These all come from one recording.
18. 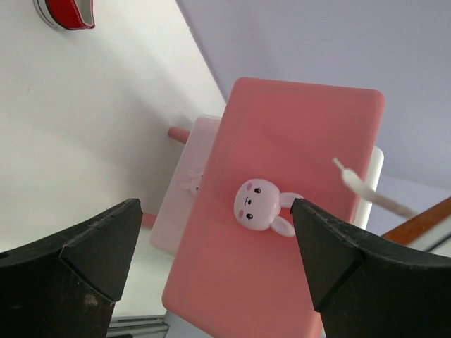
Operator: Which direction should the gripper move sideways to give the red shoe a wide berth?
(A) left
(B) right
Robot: B
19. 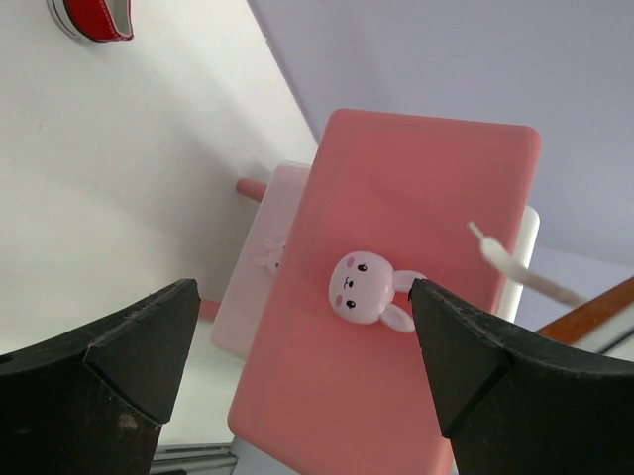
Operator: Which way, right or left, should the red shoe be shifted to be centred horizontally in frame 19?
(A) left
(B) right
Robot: B
